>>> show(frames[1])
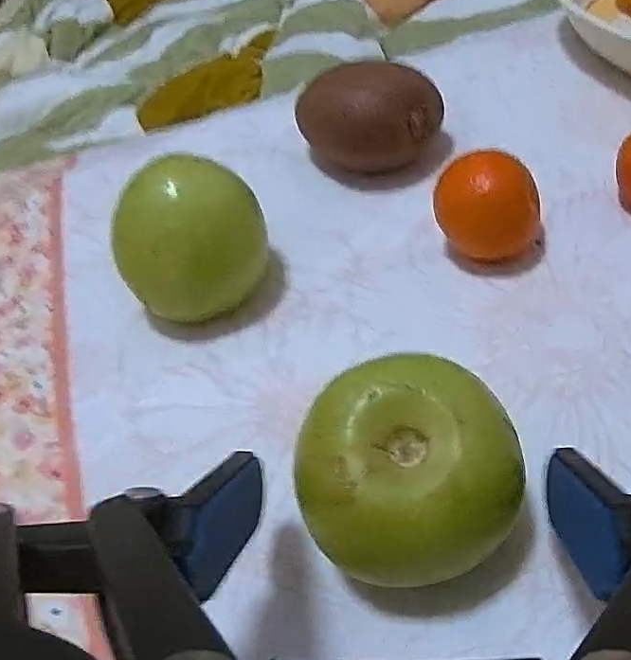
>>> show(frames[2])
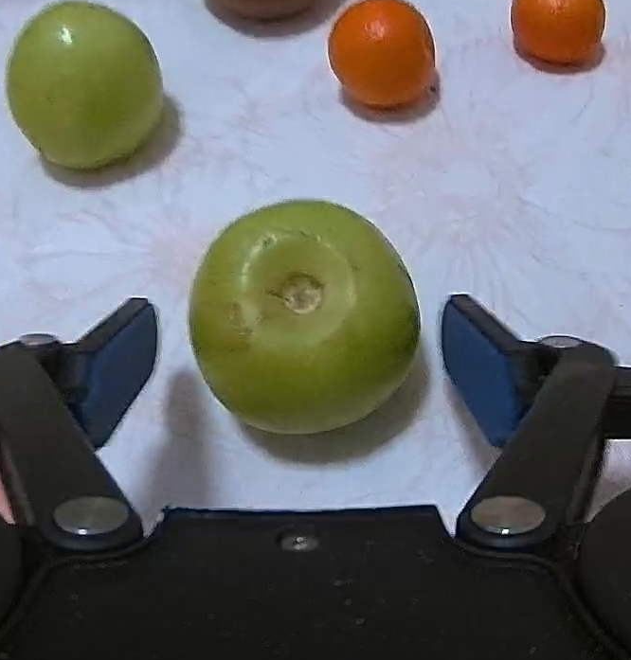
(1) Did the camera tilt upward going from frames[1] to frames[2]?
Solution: no
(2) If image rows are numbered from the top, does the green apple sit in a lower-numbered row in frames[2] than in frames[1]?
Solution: yes
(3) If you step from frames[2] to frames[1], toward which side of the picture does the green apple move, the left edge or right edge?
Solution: right edge
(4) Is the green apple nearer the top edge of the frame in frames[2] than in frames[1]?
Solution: yes
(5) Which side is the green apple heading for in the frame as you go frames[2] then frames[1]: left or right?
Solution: right
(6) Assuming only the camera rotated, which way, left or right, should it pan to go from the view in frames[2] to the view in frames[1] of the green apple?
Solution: left
